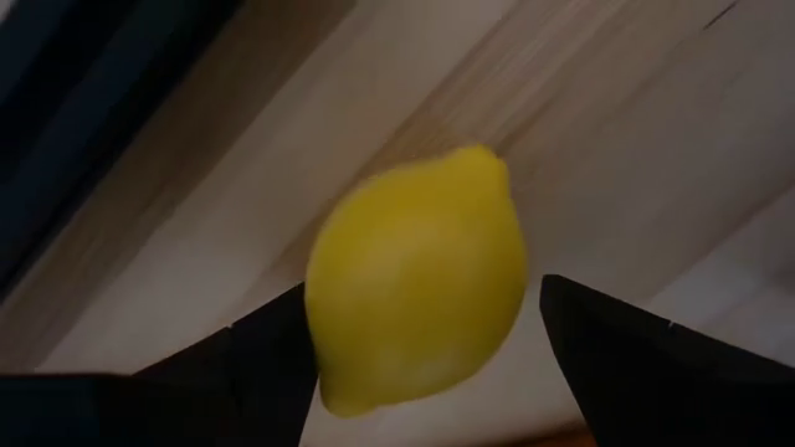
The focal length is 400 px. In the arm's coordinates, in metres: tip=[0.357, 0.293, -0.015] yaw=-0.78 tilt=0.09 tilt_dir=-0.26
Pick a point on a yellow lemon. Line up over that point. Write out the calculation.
Yellow lemon: at (416, 279)
Spot straight below the gripper: (437, 296)
Gap right in the image ≈ -0.008 m
Gap up in the image ≈ 0.018 m
Image right, in the arm's axes = (cos(yaw), sin(yaw)) = (cos(-0.78), sin(-0.78)) = (0.711, -0.703)
Image up, in the arm's axes = (-sin(yaw), cos(yaw)) = (0.703, 0.711)
Move = gap right × image right + gap up × image up = -0.008 × (0.711, -0.703) + 0.018 × (0.703, 0.711) = (0.007, 0.018) m
New position = tip + move = (0.357, 0.293) + (0.007, 0.018) = (0.364, 0.311) m
Length of the move = √(0.007² + 0.018²) = 0.019 m
Lined up already (within 0.02 m)? 0.019 < 0.02, so yes
